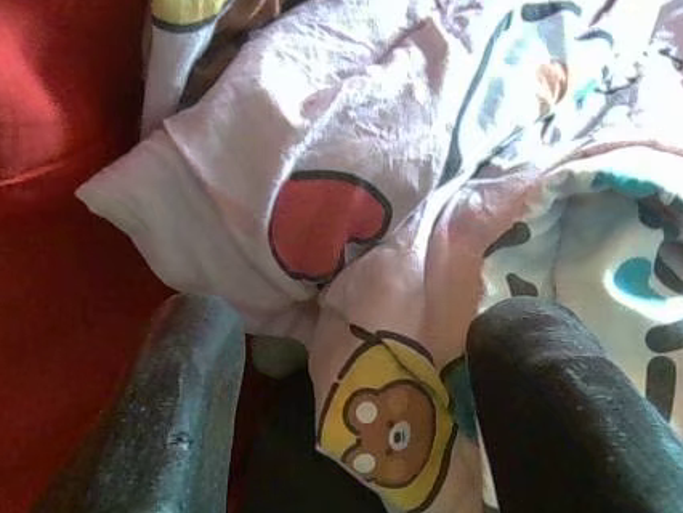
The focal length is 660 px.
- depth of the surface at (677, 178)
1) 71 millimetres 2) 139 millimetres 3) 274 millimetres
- 3)
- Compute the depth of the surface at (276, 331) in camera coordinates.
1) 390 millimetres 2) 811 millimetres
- 1)
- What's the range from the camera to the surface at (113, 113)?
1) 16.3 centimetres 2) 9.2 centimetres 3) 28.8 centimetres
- 3)
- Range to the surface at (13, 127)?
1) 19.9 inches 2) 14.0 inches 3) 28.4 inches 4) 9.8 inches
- 4)
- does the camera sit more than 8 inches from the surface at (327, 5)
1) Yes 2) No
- 1)
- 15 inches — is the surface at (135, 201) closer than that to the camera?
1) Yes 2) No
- 1)
